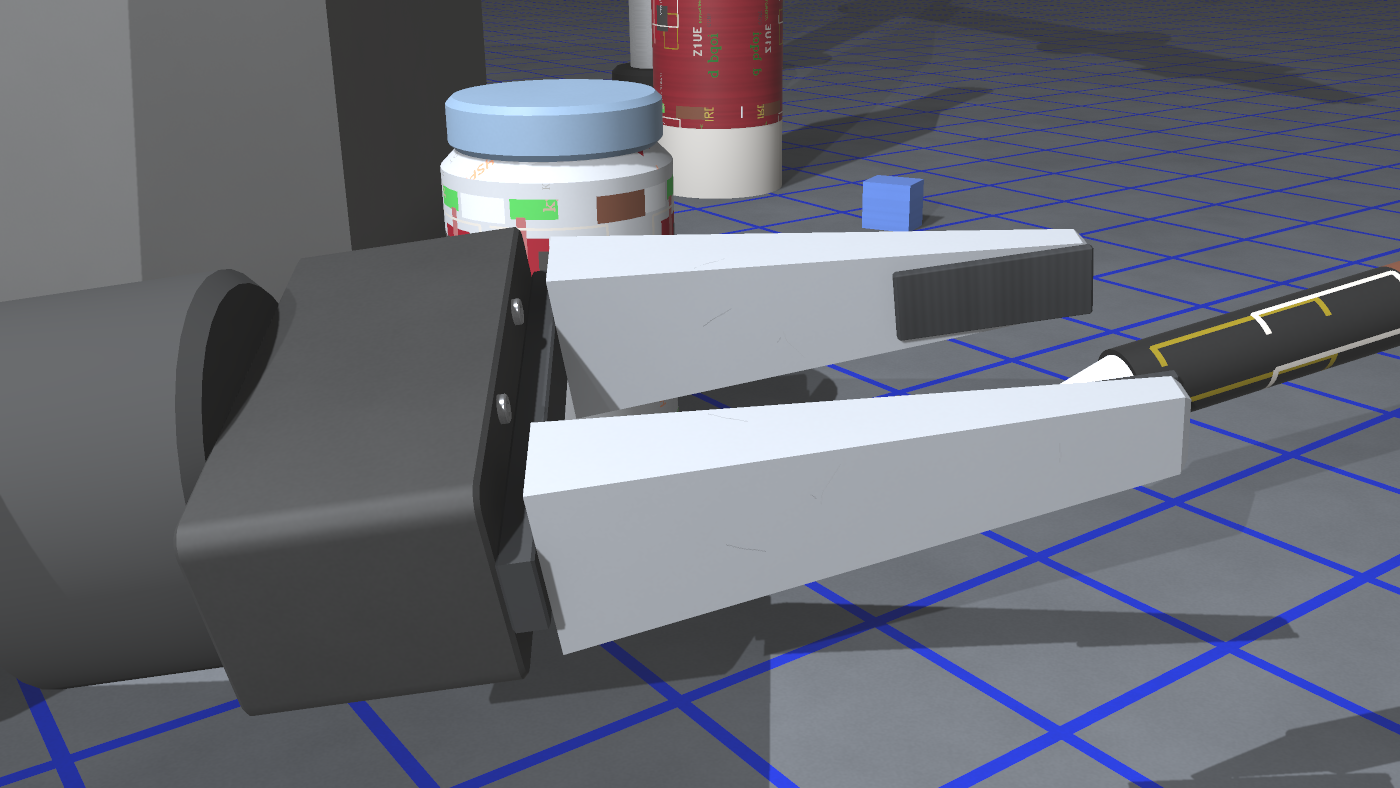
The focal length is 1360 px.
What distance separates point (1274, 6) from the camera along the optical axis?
1956 millimetres

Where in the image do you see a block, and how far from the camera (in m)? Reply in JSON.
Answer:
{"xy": [892, 203], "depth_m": 0.701}

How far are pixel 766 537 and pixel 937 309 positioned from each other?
7.4 cm

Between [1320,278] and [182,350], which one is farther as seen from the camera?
[1320,278]

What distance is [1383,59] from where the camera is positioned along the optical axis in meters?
1.35

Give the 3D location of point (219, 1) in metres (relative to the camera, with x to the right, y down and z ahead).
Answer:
(-0.179, -0.146, 0.507)

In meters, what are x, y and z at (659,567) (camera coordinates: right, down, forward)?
(-0.006, 0.027, 0.212)

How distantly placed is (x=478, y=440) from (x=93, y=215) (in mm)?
394

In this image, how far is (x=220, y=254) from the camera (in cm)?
54.1

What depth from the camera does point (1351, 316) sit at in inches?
9.14

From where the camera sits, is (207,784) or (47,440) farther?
(207,784)

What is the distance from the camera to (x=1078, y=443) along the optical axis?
21.5 centimetres

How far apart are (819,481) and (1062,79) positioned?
3.704ft

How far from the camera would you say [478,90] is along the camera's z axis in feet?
1.33

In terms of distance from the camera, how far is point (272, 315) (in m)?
0.26

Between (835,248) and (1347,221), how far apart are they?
0.55 m

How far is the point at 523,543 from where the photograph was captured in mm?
207
